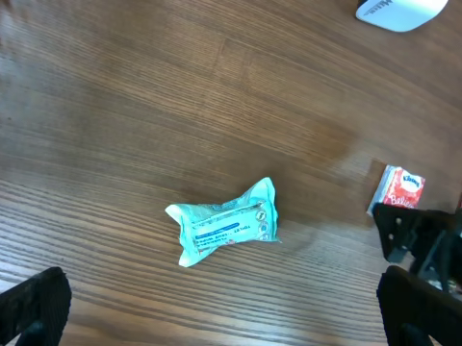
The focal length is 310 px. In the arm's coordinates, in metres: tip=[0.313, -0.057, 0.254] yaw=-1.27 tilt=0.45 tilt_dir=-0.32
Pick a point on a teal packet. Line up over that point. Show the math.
Teal packet: at (237, 221)
Spot straight below the gripper: (161, 180)
Offset right in the image ≈ 0.076 m
Offset up in the image ≈ -0.040 m
Image right, in the arm's axes = (cos(yaw), sin(yaw)) = (cos(-1.27), sin(-1.27)) = (0.296, -0.955)
Image up, in the arm's axes = (-sin(yaw), cos(yaw)) = (0.955, 0.296)
Move = offset right × image right + offset up × image up = 0.076 × (0.296, -0.955) + (-0.040) × (0.955, 0.296) = (-0.016, -0.084) m
Target = tip + move = (0.313, -0.057) + (-0.016, -0.084) = (0.297, -0.141) m
Distance to move = √((-0.016)² + (-0.084)²) = 0.086 m
Lined up before the move (within 0.02 m)? 0.086 ≥ 0.02, so no
